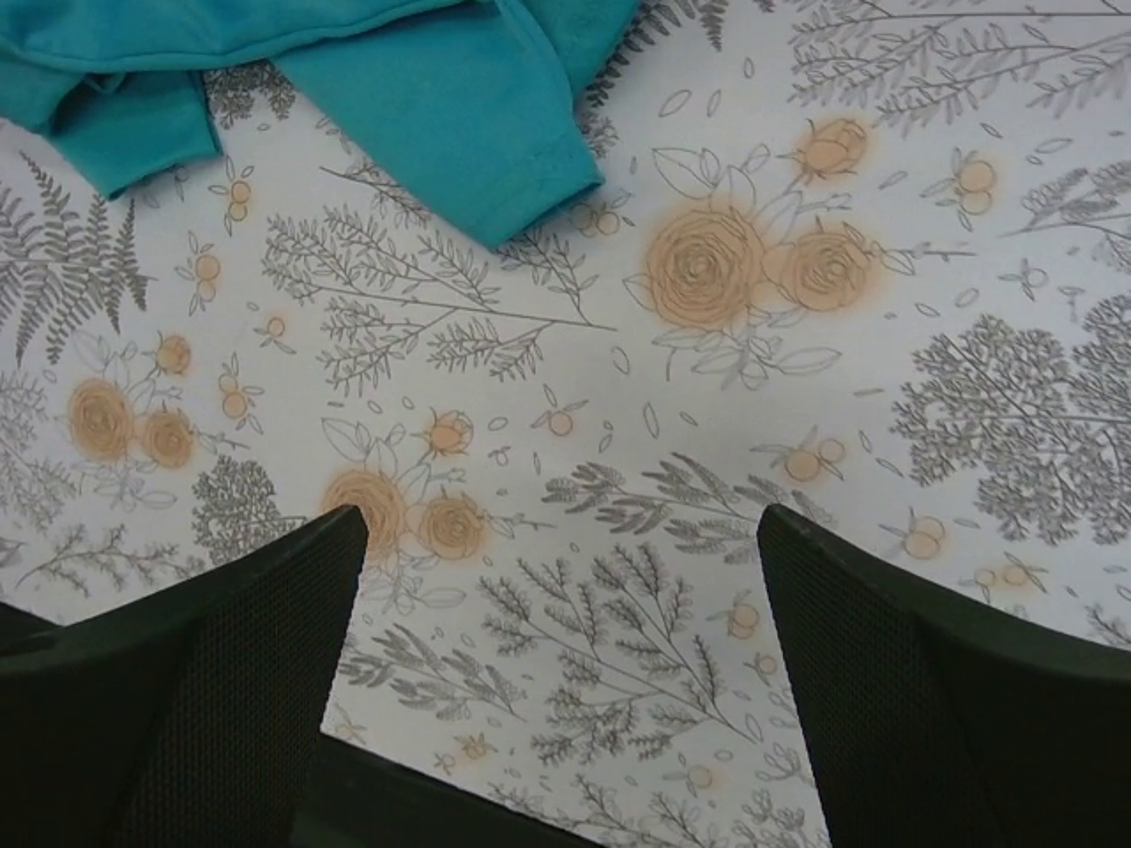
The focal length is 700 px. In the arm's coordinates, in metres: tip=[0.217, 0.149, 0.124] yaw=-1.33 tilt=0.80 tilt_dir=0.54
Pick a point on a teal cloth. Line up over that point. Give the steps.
Teal cloth: at (453, 92)
Where the gripper would land: (652, 450)
Error right in the image ≈ -0.066 m
Error up in the image ≈ 0.125 m
Image right, in the arm's axes = (cos(yaw), sin(yaw)) = (cos(-1.33), sin(-1.33)) = (0.238, -0.971)
Image up, in the arm's axes = (-sin(yaw), cos(yaw)) = (0.971, 0.238)
Move = error right · image right + error up · image up = -0.066 · (0.238, -0.971) + 0.125 · (0.971, 0.238) = (0.106, 0.094) m
New position = tip + move = (0.217, 0.149) + (0.106, 0.094) = (0.323, 0.243) m
Distance to move = √(0.106² + 0.094²) = 0.142 m
Lined up before moving (within 0.02 m)? 0.142 ≥ 0.02, so no
